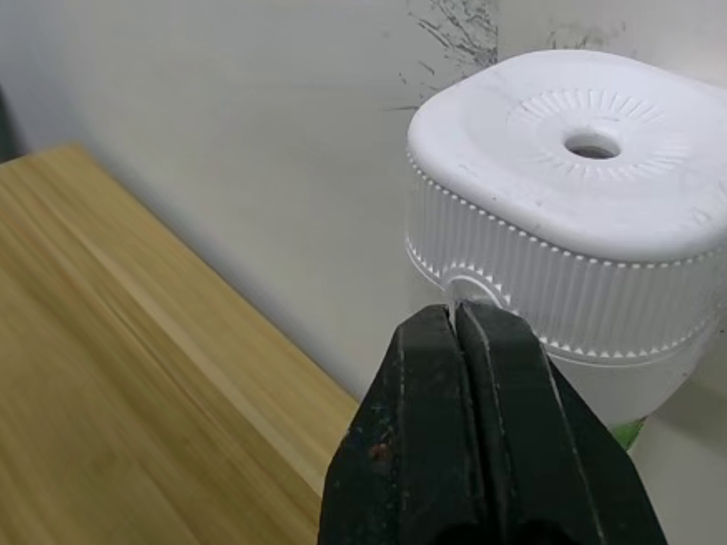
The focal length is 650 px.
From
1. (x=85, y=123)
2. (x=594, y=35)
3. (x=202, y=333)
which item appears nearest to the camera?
(x=594, y=35)

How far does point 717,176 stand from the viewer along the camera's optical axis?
100mm

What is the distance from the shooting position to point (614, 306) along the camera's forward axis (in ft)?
0.304

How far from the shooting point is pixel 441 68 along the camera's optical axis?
0.221 m

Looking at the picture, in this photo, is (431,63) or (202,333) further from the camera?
(202,333)

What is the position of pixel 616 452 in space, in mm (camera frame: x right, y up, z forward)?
(26, -19, 66)

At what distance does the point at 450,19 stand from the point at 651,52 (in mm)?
90

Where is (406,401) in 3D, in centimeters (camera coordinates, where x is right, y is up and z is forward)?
(0.5, -1.4, 6.9)

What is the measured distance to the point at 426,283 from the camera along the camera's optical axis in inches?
4.70

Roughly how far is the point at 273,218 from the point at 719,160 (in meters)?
0.298

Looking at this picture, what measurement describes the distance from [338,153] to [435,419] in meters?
0.236

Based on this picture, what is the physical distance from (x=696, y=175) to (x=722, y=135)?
0.016 meters

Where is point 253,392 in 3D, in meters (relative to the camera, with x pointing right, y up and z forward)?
(-0.063, -0.070, 0.382)

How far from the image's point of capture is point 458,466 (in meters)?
0.063

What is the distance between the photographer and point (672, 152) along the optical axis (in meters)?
0.106

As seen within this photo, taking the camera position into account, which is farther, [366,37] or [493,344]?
[366,37]

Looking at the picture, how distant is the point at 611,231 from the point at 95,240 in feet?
1.488

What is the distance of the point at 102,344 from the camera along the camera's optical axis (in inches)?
15.88

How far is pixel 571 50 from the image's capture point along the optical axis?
0.473 feet

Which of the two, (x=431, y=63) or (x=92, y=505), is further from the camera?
(x=92, y=505)

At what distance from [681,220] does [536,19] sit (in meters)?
0.076

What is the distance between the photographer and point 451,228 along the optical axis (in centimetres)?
10.7

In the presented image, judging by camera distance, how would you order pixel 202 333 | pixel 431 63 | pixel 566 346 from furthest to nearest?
pixel 202 333 → pixel 431 63 → pixel 566 346
